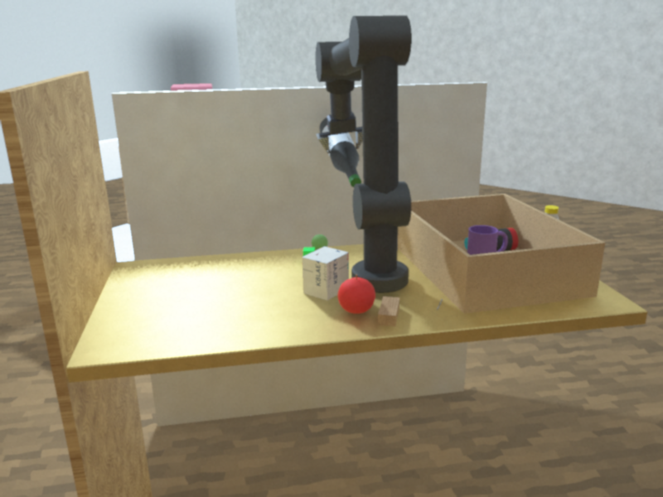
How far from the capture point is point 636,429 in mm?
1977

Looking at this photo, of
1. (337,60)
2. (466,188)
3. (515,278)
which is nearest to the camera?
(515,278)

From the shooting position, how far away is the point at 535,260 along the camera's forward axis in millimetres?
1154

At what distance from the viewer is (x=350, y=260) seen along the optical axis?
143.4 cm

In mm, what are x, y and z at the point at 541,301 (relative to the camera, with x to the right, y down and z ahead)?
(427, 109, 1191)

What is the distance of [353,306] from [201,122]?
0.863m

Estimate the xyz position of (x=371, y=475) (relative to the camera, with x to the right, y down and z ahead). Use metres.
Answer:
(0.123, 0.694, 1.787)

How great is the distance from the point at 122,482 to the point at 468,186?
1.323 metres

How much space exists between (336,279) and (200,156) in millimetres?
731

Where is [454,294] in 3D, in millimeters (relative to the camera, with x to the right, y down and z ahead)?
(250, 94, 1191)

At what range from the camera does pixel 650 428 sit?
77.96 inches

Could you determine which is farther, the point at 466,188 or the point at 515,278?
the point at 466,188

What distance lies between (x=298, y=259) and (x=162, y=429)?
961 millimetres

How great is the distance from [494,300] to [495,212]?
44.7 centimetres

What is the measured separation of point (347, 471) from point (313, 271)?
2.867 ft

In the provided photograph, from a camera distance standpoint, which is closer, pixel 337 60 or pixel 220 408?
pixel 337 60

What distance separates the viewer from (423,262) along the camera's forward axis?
134.4 centimetres

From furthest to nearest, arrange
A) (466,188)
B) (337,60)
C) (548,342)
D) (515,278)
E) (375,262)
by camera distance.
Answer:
(548,342), (466,188), (337,60), (375,262), (515,278)

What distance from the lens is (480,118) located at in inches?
72.86

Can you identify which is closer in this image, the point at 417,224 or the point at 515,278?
the point at 515,278

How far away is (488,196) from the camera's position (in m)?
1.527

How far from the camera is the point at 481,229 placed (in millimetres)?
1396

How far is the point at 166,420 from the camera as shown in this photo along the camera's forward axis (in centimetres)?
202.5
